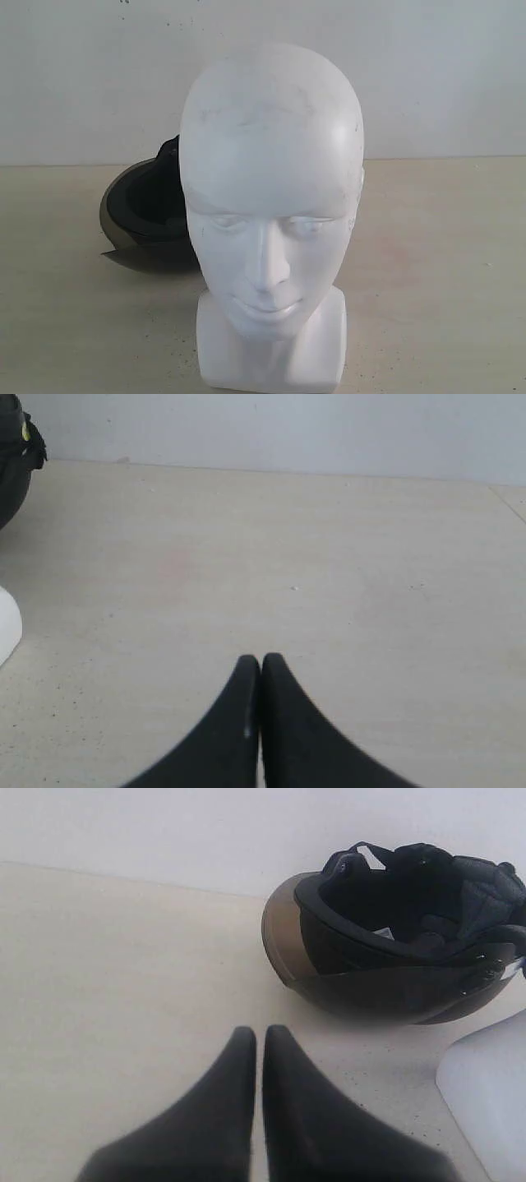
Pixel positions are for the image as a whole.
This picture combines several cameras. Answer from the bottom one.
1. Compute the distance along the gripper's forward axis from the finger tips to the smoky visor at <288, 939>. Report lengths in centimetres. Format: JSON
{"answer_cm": 24.9}
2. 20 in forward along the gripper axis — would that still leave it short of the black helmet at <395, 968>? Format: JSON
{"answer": false}
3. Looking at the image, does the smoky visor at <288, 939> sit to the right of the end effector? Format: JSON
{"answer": true}
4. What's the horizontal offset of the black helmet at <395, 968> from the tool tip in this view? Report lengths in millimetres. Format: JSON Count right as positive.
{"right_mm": 99}
